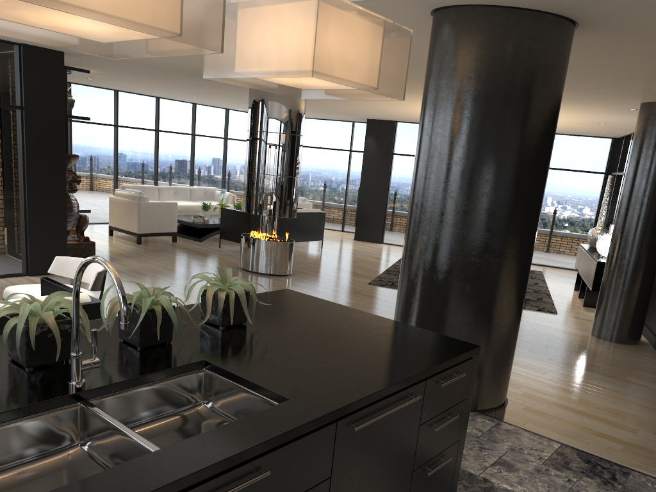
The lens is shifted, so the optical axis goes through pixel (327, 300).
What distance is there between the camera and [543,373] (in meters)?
5.43

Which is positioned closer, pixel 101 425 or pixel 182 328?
pixel 101 425

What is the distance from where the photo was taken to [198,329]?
7.63 feet

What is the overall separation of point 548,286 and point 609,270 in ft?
10.7

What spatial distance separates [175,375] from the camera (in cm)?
192

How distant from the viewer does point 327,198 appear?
1459 cm

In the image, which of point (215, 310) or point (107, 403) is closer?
point (107, 403)

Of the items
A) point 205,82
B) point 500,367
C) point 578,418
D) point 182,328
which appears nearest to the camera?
point 182,328

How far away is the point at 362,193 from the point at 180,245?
4.60 meters

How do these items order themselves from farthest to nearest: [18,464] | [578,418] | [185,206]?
[185,206], [578,418], [18,464]

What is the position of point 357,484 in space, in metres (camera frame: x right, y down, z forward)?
(0.10, 0.62, 1.91)

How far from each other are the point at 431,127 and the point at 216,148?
11.2 metres

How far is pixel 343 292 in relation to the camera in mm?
7941

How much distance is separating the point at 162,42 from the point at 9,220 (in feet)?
20.5

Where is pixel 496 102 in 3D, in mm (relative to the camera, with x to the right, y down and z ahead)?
(1000, -1174, 3362)

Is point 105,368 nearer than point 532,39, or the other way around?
point 105,368

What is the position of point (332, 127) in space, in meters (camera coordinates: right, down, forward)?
(0.10, -4.32, 14.18)

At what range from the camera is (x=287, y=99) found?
7904 mm

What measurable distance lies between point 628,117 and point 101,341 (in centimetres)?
802

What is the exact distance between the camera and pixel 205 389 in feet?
6.64

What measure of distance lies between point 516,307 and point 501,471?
117cm

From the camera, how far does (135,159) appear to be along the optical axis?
12.3 meters

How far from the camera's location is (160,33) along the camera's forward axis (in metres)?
1.36
